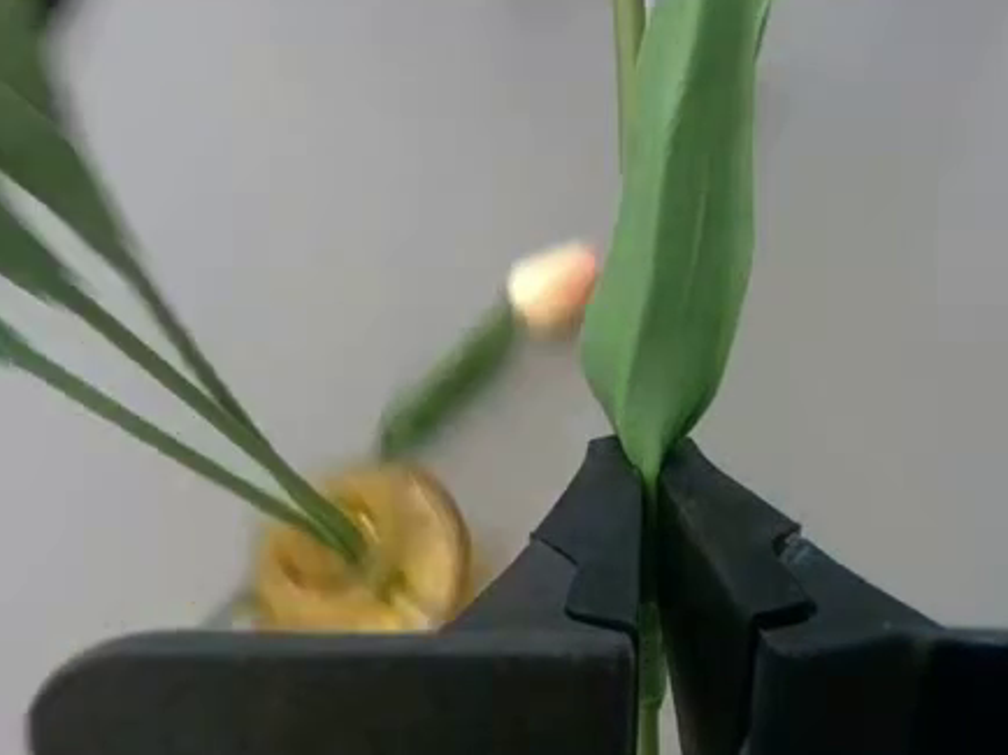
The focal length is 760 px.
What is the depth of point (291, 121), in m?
0.457
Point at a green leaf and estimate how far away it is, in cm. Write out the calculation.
Pixel: (672, 284)
Endpoints: (622, 196), (752, 222)
Size in pixels = √((752 - 622)² + (222 - 196)²) = 133 px
True size ≈ 1.8 cm
Distance from the camera = focal length × true size / size in pixels = 760 × 1.8 / 133 = 10.3 cm
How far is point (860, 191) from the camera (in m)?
0.380
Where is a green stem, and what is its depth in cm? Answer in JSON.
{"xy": [337, 528], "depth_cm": 21.0}
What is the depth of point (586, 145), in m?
0.418
